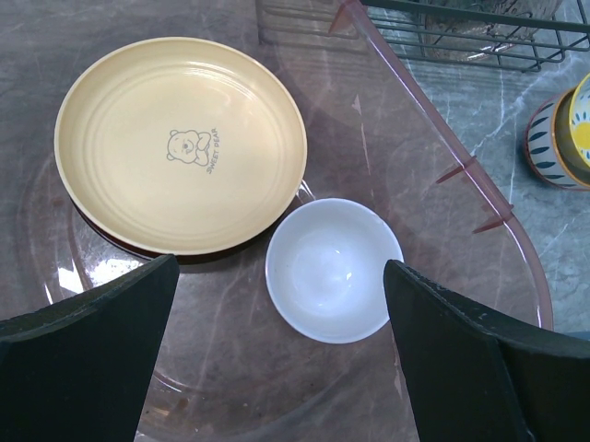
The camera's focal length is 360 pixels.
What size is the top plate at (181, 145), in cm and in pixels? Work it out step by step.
Actual span ~ 19.8 cm
Edge pixels: (54, 146), (306, 146)
Apparent span = 306 - 54 = 252 px
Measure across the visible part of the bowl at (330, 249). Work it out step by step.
Actual span ~ 11.5 cm
Edge pixels: (314, 339), (348, 201)
Apparent span = sqrt((348 - 314)**2 + (339 - 201)**2) = 142 px
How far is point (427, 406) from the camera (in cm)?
10.0
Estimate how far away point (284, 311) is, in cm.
27.5
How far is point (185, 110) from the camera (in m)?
0.325
